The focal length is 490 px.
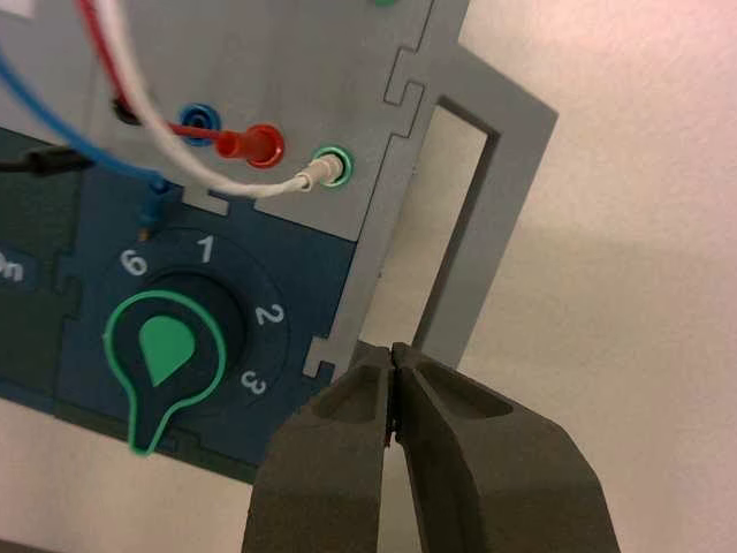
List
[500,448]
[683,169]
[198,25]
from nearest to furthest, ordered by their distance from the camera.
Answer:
1. [500,448]
2. [198,25]
3. [683,169]

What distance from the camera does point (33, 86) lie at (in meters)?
0.15

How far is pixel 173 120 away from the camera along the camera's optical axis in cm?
16.0

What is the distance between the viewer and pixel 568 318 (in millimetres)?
258

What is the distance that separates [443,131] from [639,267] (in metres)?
0.12

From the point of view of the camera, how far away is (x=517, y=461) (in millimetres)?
74

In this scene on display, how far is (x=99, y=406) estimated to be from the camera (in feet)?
0.62

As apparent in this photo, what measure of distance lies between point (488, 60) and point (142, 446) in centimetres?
22.0

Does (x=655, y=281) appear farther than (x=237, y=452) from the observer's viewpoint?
Yes

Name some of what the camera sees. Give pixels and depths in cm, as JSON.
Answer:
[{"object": "green knob", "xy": [160, 351], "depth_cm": 16.1}]

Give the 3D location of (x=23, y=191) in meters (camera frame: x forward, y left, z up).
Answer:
(0.166, 0.119, 0.029)

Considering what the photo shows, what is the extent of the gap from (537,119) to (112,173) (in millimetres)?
140

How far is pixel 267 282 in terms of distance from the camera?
17.5cm

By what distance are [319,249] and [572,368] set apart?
16.9 cm

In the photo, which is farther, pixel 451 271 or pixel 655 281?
pixel 655 281

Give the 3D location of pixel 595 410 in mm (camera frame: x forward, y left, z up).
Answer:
(270, -125, -74)

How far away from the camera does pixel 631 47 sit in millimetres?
224

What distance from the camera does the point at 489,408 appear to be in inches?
3.70
